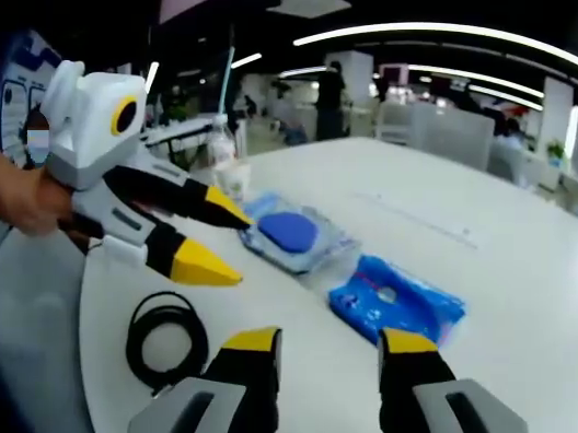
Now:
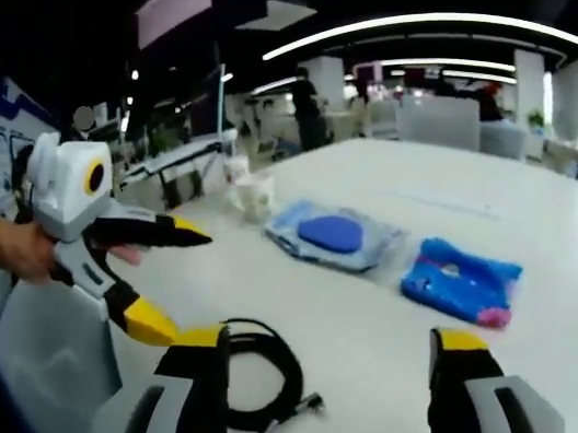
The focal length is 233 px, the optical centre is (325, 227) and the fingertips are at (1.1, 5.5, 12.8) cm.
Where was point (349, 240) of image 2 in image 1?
[301, 240]
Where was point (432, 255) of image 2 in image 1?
[370, 273]
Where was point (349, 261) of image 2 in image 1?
[290, 262]
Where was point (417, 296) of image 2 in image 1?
[341, 313]
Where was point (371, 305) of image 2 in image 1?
[298, 311]
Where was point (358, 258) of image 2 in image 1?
[300, 260]
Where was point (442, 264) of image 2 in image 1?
[379, 285]
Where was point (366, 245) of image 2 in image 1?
[314, 248]
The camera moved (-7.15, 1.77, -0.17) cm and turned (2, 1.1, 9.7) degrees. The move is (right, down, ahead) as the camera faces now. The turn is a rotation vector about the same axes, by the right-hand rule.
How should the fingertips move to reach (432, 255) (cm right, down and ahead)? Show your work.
In image 1: (370, 273)
Lens distortion: too large to triangulate
Depth by eye ≈ 24.5 cm
Right of the camera ≈ 12.3 cm
Down from the camera ≈ 3.2 cm
Offset = (right, down, depth) − fingertips = (12.3, 3.2, 24.5) − (1.1, 5.5, 12.8) = (11.2, -2.3, 11.7) cm
Between the fingers? no
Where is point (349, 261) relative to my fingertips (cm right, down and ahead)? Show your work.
In image 1: (290, 262)
Lens distortion: small
With the camera's turn undone = (290, 262) rotated by (-2, -1.1, -9.7) degrees = (292, 276)
Shift in x = 292 − 349 = -57 px
Pixels from centre = 292 − 325 = -33 px
Depth = (focal length × move right − pixels from centre × move ahead) ÷ shift = (233 × (-7.15) − (-33) × (-0.17)) ÷ (-57) = (-1665.95 − 5.61) ÷ (-57) = -1671.56 ÷ (-57) = 29.3 cm
Right of the camera = (x − centre x) × depth ÷ focal length = (349 − 325) × 29.3 ÷ 233 = 3.0 cm
Down from the camera = (y − centre y) × depth ÷ focal length = (261 − 227) × 29.3 ÷ 233 = 4.3 cm
Offset = (right, down, depth) − fingertips = (3.0, 4.3, 29.3) − (1.1, 5.5, 12.8) = (1.9, -1.2, 16.5) cm
Between the fingers? no
